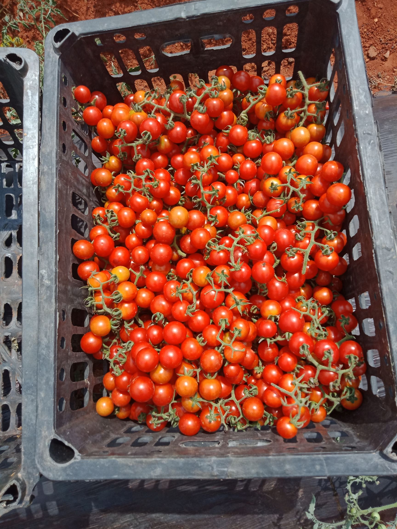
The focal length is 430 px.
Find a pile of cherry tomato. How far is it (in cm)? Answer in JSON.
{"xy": [218, 256], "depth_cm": 51.9}
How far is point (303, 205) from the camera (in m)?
0.537
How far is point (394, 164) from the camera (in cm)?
71.6
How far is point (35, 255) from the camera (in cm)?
48.7
